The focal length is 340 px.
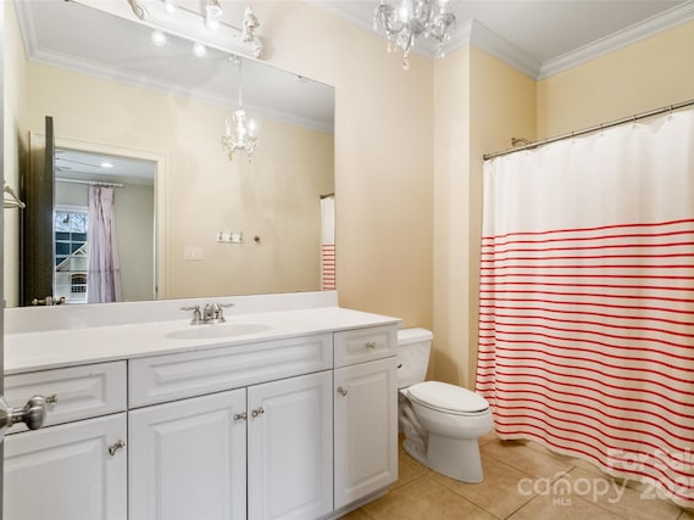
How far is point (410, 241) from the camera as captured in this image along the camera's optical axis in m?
2.33

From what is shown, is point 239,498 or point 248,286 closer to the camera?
point 239,498

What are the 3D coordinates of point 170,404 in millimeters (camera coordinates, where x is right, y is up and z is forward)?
(-571, -468, 1095)

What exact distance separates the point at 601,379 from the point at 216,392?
6.26 feet

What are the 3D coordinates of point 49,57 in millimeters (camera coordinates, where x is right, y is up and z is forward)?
(-1148, 779, 1304)

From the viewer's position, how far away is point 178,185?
1.58 metres

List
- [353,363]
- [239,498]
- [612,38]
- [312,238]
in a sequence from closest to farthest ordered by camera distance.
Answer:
[239,498] < [353,363] < [312,238] < [612,38]

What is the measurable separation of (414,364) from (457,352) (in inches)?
15.3

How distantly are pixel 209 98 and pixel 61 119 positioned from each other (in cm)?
60

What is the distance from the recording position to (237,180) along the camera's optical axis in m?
1.74

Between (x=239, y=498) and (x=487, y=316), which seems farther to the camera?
(x=487, y=316)

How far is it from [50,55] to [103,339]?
111cm

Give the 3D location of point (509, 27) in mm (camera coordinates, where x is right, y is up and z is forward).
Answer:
(1049, 1508, 2232)

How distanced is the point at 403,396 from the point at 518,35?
2.48 metres

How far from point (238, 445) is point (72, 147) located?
1.32m

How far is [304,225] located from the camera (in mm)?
1948

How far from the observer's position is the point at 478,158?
7.53 feet

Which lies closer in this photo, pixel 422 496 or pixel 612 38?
pixel 422 496

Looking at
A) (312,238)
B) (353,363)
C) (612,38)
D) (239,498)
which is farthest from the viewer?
(612,38)

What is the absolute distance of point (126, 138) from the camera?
4.80 feet

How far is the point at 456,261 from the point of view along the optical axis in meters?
2.33

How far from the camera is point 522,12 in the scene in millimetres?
2103

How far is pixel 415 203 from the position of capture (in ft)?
7.72
